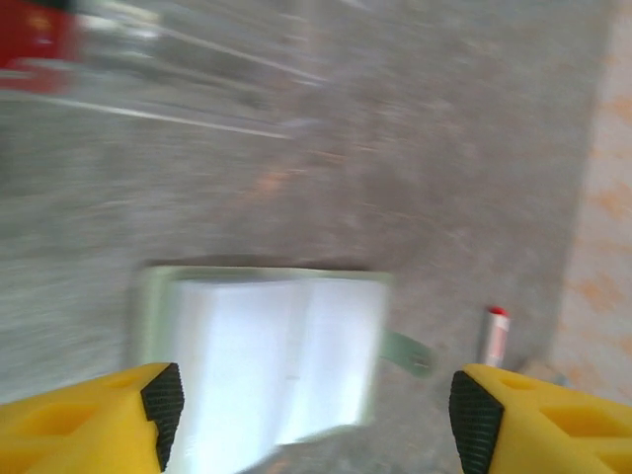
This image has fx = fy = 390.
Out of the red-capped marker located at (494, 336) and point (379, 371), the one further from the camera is the red-capped marker located at (494, 336).
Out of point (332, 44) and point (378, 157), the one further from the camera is point (378, 157).
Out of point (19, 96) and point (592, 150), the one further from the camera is point (592, 150).
